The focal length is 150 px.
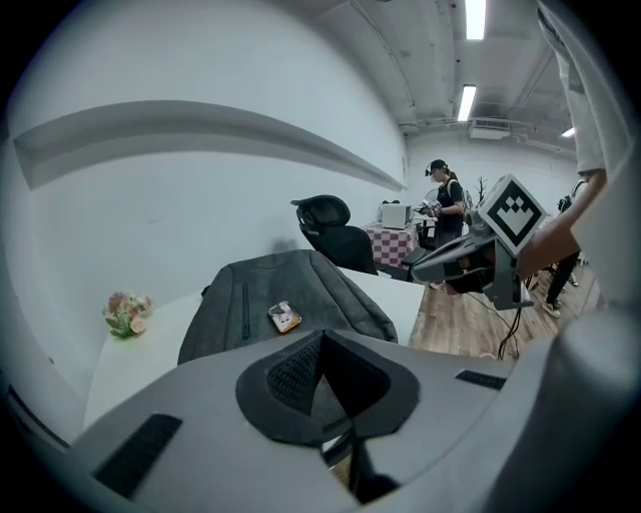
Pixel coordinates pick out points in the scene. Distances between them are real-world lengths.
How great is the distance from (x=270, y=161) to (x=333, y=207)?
52.3 cm

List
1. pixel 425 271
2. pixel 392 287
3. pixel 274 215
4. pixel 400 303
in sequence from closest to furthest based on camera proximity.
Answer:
pixel 425 271 < pixel 400 303 < pixel 392 287 < pixel 274 215

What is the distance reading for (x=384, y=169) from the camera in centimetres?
195.8

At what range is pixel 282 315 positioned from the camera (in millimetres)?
261

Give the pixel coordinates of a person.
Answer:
(447, 204)

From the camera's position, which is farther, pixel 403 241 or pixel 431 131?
pixel 431 131

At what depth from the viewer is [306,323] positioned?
252 millimetres

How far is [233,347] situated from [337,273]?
10.36 inches

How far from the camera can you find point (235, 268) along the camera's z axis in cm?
38.6

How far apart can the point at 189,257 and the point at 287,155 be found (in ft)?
2.677

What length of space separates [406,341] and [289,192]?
0.973 m

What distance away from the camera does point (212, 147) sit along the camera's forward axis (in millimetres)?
525

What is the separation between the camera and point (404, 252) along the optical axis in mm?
1454

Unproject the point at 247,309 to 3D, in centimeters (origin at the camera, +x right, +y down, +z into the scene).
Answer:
(-15.1, 10.9, 28.2)

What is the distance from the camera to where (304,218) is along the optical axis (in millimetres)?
693

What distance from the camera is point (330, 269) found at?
0.378 m

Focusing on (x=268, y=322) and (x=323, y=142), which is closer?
(x=268, y=322)

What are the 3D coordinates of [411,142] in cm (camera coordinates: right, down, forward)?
(257.7, -328.0, 338.5)
